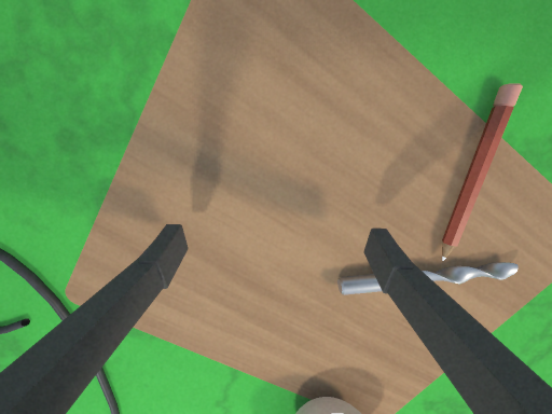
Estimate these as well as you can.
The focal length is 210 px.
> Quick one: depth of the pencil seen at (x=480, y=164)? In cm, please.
12.3 centimeters from the camera.
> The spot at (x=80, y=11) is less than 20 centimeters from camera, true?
Yes.
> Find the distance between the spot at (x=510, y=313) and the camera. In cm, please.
17.0 centimeters or so.
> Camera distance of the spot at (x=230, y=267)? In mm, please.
146 millimeters, roughly.
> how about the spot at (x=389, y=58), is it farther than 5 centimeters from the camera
Yes.
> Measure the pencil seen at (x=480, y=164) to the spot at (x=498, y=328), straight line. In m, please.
Close to 0.149 meters.
